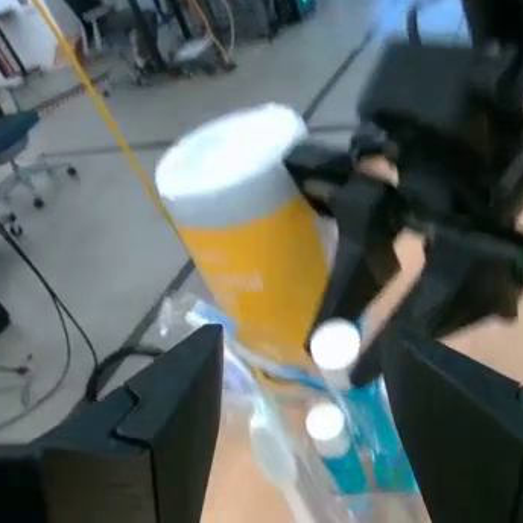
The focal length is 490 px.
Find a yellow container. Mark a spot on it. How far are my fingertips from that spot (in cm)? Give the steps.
Where the fingertips would meet: at (300, 340), depth ≈ 11.0 cm
Yellow container: at (248, 227), depth ≈ 30.2 cm
Ahead = object depth - fingertip depth = 30.2 - 11.0 = 19.2 cm
Right of the fingertips ≈ -1.4 cm
Down from the fingertips ≈ -3.6 cm
Distance = √(ahead² + right² + down²) = √(19.2² + (-1.4)² + (-3.6)²) = 19.6 cm
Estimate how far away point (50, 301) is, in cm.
230.7
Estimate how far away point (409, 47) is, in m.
0.189
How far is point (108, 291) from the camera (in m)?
2.202
